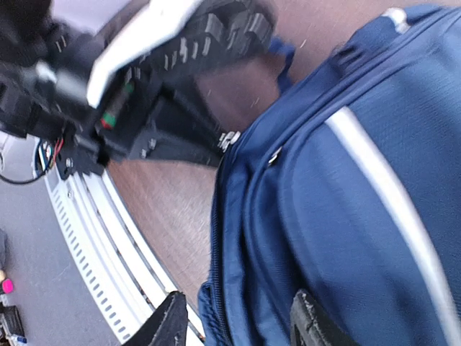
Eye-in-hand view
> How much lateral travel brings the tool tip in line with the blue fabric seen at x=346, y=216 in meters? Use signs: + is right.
0.05
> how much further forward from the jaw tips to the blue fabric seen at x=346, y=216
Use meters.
0.03
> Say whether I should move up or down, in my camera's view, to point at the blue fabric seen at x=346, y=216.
up
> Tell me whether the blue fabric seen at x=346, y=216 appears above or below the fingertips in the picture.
above
